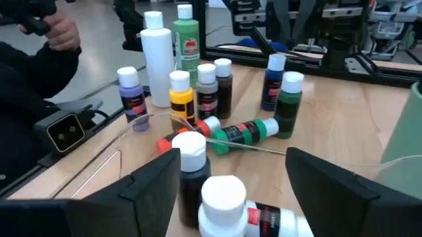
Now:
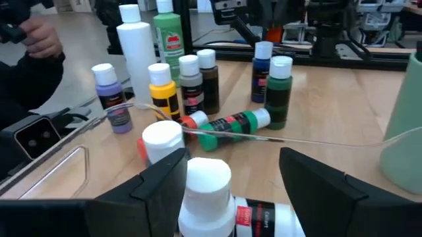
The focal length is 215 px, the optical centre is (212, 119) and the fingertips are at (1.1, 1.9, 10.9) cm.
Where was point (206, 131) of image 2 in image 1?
[221, 142]
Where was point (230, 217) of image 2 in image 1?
[243, 226]
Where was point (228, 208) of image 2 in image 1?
[242, 218]
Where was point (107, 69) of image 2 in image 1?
[131, 73]
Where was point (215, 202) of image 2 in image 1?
[231, 215]
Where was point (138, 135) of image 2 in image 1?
[155, 135]
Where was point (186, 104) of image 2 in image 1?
[201, 109]
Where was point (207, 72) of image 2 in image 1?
[222, 80]
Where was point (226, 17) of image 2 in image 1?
[244, 28]
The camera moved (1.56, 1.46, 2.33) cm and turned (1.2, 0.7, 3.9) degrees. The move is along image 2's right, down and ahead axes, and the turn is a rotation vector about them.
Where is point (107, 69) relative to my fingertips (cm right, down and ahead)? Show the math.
Match in image 1: (131, 73)
Lens distortion: small
Without the rotation = (131, 73) rotated by (-1.2, -0.7, -3.9) degrees = (126, 83)
Parallax in x = 126 − 107 = 19 px
Pixels from centre = 126 − 212 = -86 px
Depth = (focal length × move right − pixels from centre × move ahead) ÷ parallax = (215 × 1.56 − (-86) × 2.33) ÷ 19 = (335.4 − (-200.38)) ÷ 19 = 535.78 ÷ 19 = 28.2 cm
Right of the camera = (x − centre x) × depth ÷ focal length = (107 − 212) × 28.2 ÷ 215 = -13.8 cm
Down from the camera = (y − centre y) × depth ÷ focal length = (69 − 119) × 28.2 ÷ 215 = -6.6 cm
Offset = (right, down, depth) − fingertips = (-13.8, -6.6, 28.2) − (1.1, 1.9, 10.9) = (-14.9, -8.5, 17.3) cm
Is that point where the fingertips would close? no
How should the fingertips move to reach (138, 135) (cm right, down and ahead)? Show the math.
Match in image 1: (155, 135)
Lens distortion: small
Without the rotation = (155, 135) rotated by (-1.2, -0.7, -3.9) degrees = (153, 144)
Parallax in x = 153 − 138 = 15 px
Pixels from centre = 153 − 212 = -59 px
Depth = (focal length × move right − pixels from centre × move ahead) ÷ parallax = (215 × 1.56 − (-59) × 2.33) ÷ 15 = (335.4 − (-137.47)) ÷ 15 = 472.87 ÷ 15 = 31.5 cm
Right of the camera = (x − centre x) × depth ÷ focal length = (138 − 212) × 31.5 ÷ 215 = -10.8 cm
Down from the camera = (y − centre y) × depth ÷ focal length = (135 − 119) × 31.5 ÷ 215 = 2.3 cm
Offset = (right, down, depth) − fingertips = (-10.8, 2.3, 31.5) − (1.1, 1.9, 10.9) = (-11.9, 0.4, 20.6) cm
Is that point where the fingertips would close? no
